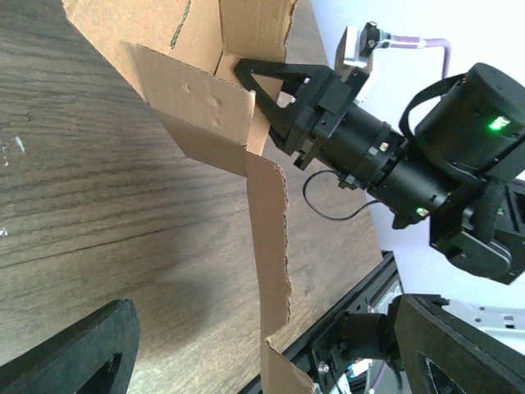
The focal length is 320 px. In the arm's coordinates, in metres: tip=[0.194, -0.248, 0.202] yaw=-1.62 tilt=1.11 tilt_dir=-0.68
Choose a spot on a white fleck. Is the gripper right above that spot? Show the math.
White fleck: at (17, 139)
Spot straight below the gripper: (44, 322)
Gap right in the picture ≈ -0.044 m
Gap up in the picture ≈ 0.121 m
Picture right, in the arm's axes = (cos(yaw), sin(yaw)) = (cos(-1.62), sin(-1.62)) = (-0.049, -0.999)
Picture up, in the arm's axes = (-sin(yaw), cos(yaw)) = (0.999, -0.049)
Move = gap right × picture right + gap up × picture up = -0.044 × (-0.049, -0.999) + 0.121 × (0.999, -0.049) = (0.123, 0.038) m
Target = tip + move = (0.194, -0.248) + (0.123, 0.038) = (0.317, -0.210) m
Length of the move = √(0.123² + 0.038²) = 0.129 m
Lined up (within 0.02 m)? 0.129 ≥ 0.02, so no
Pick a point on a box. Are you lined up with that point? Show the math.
Box: at (175, 49)
Spot straight below the gripper: (44, 322)
Gap right in the picture ≈ -0.005 m (measured in the arm's xy plane; from this camera angle, the point appears right of the landing spot)
Gap up in the picture ≈ 0.144 m
Picture right, in the arm's axes = (cos(yaw), sin(yaw)) = (cos(-1.62), sin(-1.62)) = (-0.049, -0.999)
Picture up, in the arm's axes = (-sin(yaw), cos(yaw)) = (0.999, -0.049)
Move = gap right × picture right + gap up × picture up = -0.005 × (-0.049, -0.999) + 0.144 × (0.999, -0.049) = (0.144, -0.002) m
Target = tip + move = (0.194, -0.248) + (0.144, -0.002) = (0.338, -0.250) m
Length of the move = √(0.144² + (-0.002)²) = 0.144 m
Lined up (within 0.02 m)? 0.144 ≥ 0.02, so no
